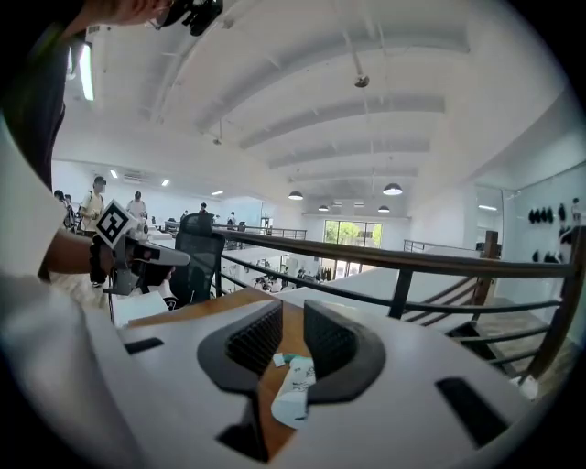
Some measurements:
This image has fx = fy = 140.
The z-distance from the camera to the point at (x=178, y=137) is 9 ft.
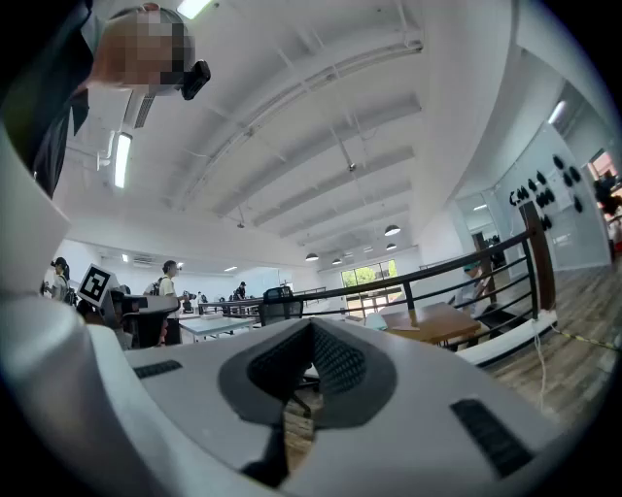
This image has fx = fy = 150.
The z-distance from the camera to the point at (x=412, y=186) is 14 ft.
